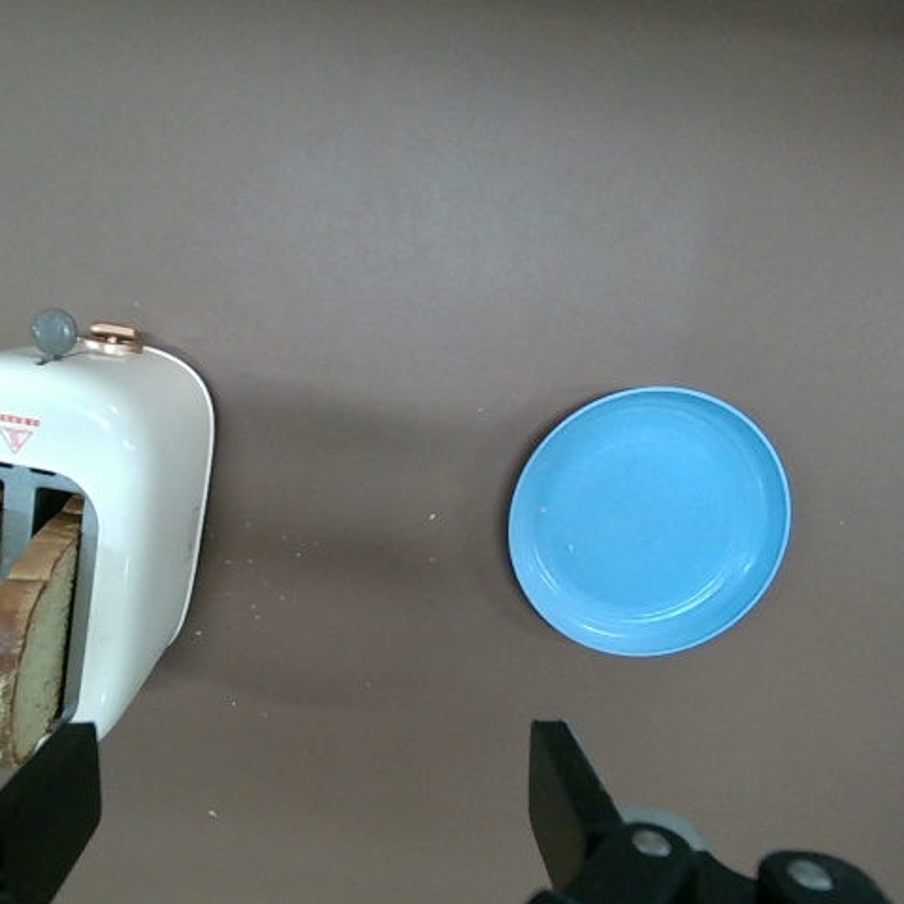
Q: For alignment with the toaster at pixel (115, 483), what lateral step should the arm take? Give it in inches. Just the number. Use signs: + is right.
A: -4.5
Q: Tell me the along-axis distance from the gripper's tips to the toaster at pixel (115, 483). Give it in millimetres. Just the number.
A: 206
